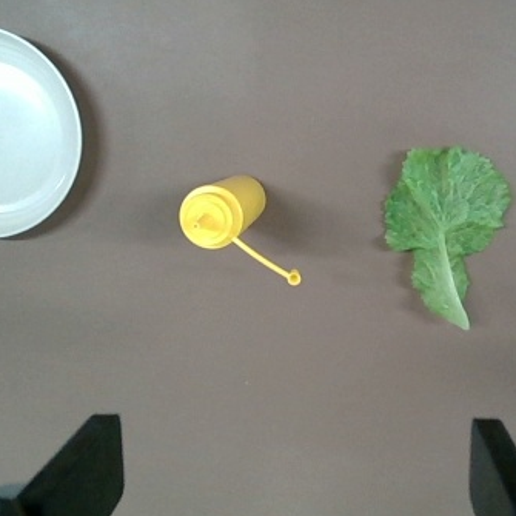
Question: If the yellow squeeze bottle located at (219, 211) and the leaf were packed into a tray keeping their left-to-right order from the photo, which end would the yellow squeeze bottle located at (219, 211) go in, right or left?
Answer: Left.

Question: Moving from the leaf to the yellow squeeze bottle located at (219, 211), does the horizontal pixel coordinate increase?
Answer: No.

